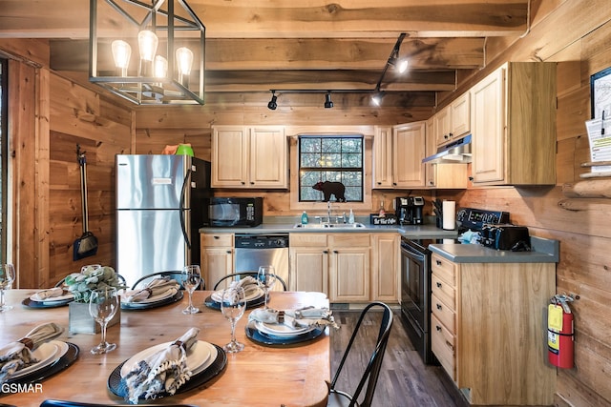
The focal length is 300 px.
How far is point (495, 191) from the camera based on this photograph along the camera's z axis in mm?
2637

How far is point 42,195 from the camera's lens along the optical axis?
2.64 metres

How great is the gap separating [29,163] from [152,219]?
106cm

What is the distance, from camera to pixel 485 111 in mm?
2180

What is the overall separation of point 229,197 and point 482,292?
2.62m

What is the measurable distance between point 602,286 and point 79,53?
4160 mm

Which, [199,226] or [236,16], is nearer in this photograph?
[236,16]

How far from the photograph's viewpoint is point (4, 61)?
242cm

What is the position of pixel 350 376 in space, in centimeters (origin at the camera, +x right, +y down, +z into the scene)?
(33, 126, 222)

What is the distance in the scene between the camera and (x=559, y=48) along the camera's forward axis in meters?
1.88

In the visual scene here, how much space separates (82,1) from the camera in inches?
80.7

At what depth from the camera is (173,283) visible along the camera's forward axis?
172cm

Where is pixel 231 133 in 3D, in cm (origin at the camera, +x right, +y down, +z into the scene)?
(-90, -85, 370)

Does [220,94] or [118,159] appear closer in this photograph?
[118,159]

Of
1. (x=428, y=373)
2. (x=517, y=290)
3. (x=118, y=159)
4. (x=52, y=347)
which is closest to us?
(x=52, y=347)

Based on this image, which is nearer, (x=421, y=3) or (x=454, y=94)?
(x=421, y=3)

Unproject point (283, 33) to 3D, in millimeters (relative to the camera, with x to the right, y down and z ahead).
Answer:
(-156, -1182, 2113)

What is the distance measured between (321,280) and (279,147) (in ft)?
5.43

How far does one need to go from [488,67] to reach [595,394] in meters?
2.47

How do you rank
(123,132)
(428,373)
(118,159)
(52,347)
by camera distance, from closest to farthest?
(52,347)
(428,373)
(118,159)
(123,132)

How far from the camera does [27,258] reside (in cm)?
254

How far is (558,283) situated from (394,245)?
1597mm

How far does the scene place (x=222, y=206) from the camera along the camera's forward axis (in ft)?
11.5
